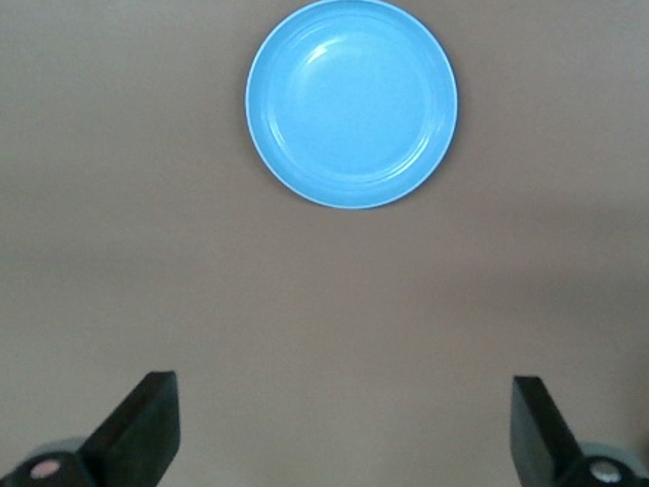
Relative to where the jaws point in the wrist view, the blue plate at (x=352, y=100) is 94 millimeters up.
